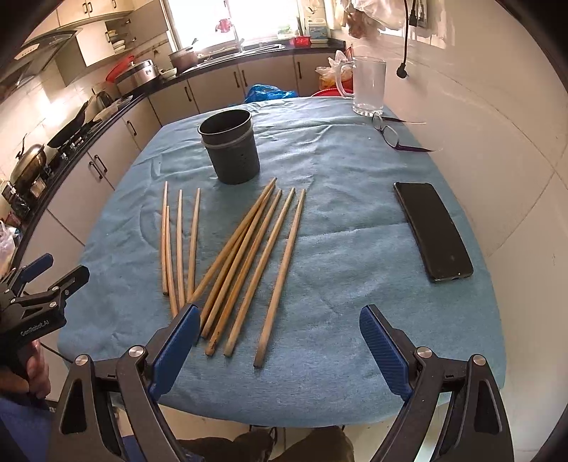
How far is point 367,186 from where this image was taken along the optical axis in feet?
0.986

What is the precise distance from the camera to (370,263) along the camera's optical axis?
23.2 centimetres

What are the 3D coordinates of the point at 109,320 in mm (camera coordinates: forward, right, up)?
(226, -242, -106)

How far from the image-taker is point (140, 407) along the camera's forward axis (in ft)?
0.136

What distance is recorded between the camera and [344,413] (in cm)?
14.7

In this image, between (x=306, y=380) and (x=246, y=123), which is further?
(x=246, y=123)

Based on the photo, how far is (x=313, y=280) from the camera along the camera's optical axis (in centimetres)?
23.2

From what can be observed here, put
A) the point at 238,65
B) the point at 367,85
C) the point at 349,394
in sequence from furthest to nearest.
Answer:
the point at 238,65
the point at 367,85
the point at 349,394

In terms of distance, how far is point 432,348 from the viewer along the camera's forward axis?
167mm

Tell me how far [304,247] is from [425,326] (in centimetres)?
16.8

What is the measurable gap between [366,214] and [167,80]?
1722mm

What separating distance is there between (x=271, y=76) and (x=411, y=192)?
135.8 cm

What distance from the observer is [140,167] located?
1.446ft

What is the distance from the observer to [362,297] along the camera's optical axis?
0.213m

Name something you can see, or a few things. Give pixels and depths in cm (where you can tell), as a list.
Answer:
- glass mug (367, 85)
- black phone (431, 231): 23.4 cm

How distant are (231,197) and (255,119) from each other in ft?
0.930

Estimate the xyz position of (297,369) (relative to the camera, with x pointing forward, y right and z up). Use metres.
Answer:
(0.180, 0.016, -0.116)

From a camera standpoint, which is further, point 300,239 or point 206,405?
point 300,239
